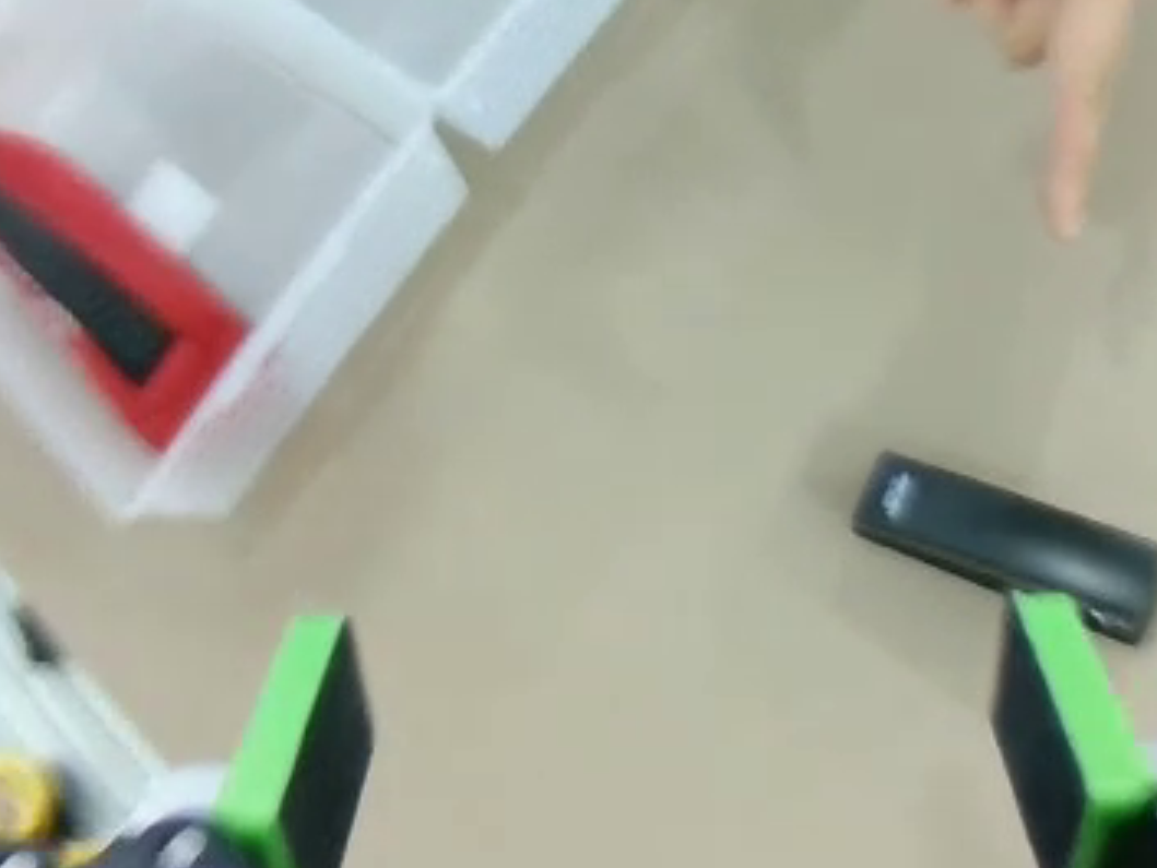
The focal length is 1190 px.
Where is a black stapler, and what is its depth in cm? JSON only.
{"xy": [1004, 542], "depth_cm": 39.1}
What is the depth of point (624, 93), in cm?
54.0
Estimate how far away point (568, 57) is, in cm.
54.7
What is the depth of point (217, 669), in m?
0.492
